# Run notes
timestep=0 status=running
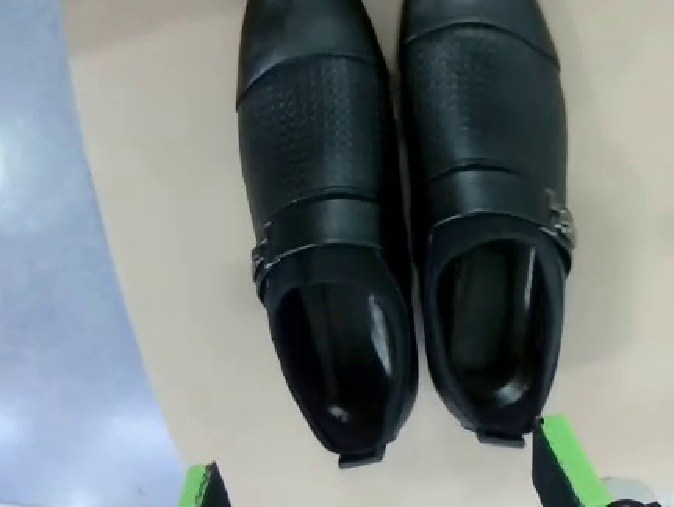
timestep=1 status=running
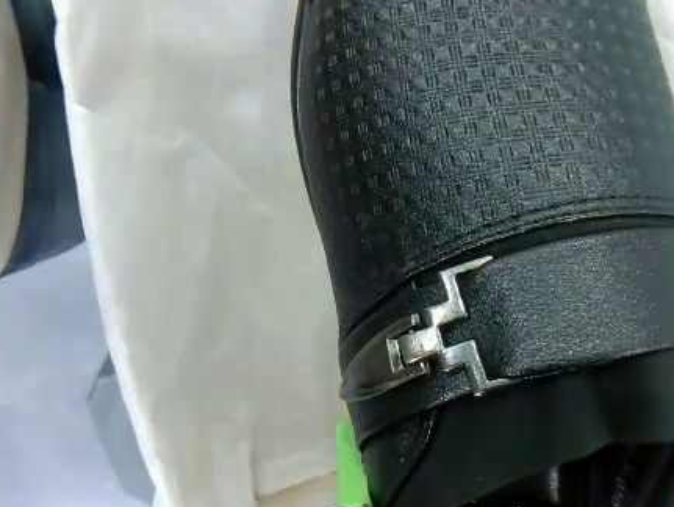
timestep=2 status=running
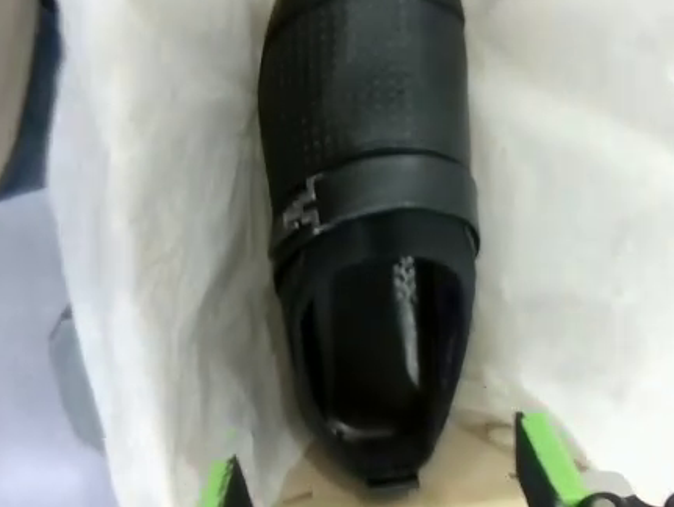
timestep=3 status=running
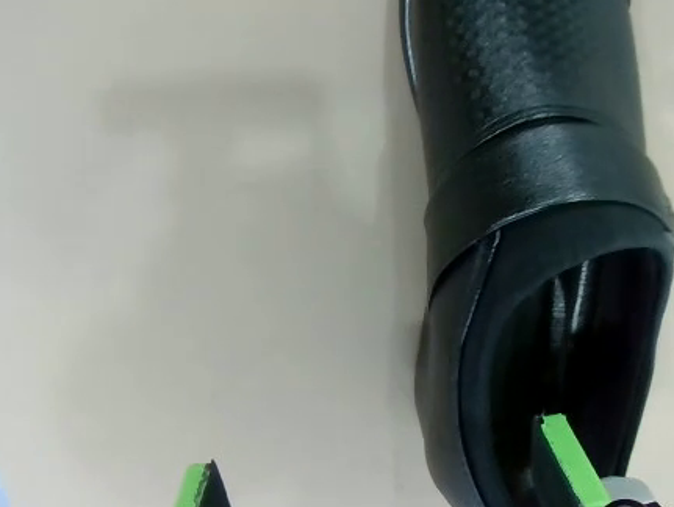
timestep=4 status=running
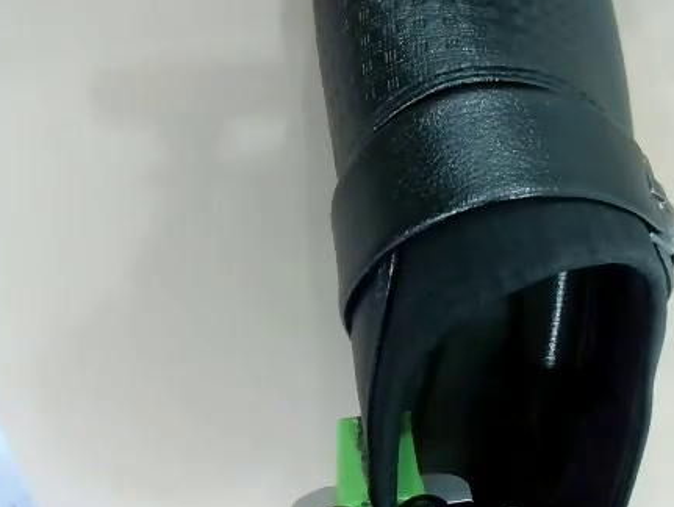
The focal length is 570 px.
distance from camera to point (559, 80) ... 0.102 m
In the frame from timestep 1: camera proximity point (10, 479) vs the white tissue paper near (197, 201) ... the white tissue paper near (197, 201)
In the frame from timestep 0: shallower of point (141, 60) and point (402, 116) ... point (402, 116)
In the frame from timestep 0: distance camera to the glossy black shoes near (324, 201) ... 0.256 m
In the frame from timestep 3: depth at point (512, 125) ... 0.136 m
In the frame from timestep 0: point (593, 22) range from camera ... 0.290 m
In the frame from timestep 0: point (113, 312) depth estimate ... 1.438 m
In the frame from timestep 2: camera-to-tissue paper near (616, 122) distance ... 0.263 m
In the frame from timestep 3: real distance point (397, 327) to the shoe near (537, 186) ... 0.116 m
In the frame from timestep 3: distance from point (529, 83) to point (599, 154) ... 0.027 m
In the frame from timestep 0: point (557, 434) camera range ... 0.124 m
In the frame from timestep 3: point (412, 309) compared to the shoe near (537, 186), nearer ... the shoe near (537, 186)
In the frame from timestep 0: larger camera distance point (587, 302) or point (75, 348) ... point (75, 348)
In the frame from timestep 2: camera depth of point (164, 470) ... 0.185 m
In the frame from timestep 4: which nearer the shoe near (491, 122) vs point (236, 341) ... the shoe near (491, 122)
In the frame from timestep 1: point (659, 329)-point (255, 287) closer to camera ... point (659, 329)
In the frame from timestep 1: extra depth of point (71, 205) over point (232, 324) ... 0.200 m
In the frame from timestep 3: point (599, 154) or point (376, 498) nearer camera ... point (599, 154)
